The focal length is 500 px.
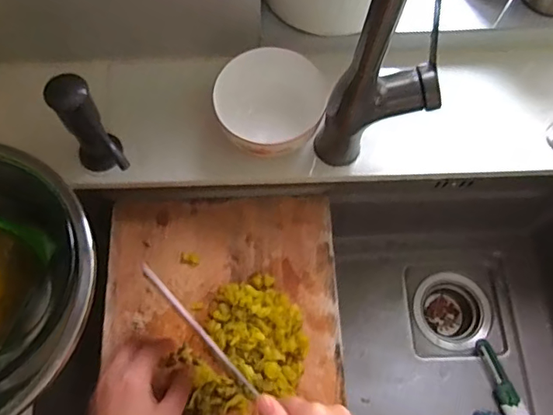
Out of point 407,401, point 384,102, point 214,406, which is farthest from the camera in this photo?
point 407,401

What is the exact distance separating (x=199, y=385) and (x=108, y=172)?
23.9 centimetres

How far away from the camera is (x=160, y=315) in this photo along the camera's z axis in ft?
1.751

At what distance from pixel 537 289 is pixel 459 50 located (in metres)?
0.345

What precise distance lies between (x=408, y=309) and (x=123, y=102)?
0.468 meters

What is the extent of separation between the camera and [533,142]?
22.10 inches

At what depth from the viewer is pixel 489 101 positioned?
590 mm

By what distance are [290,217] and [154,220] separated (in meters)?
0.155

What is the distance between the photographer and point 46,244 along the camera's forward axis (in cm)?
47.2

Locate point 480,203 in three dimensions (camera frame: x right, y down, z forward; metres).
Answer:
(0.288, -0.007, 0.726)

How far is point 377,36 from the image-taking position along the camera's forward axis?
36.3cm

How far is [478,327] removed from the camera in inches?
27.96

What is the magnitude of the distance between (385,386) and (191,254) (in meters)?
0.318

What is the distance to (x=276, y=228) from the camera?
568mm

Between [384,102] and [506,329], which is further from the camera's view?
[506,329]

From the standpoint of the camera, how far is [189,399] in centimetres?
49.0

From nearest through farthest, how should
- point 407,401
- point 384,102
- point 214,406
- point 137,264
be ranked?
point 384,102 < point 214,406 < point 137,264 < point 407,401

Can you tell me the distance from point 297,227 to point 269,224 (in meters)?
0.033

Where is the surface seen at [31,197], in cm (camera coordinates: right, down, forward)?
(-26.7, -1.1, 53.4)

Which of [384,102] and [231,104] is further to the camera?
[231,104]

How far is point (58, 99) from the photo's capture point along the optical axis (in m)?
0.428

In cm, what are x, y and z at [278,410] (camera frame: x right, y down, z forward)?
(0.1, 15.0, 37.8)

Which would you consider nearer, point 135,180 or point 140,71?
point 135,180
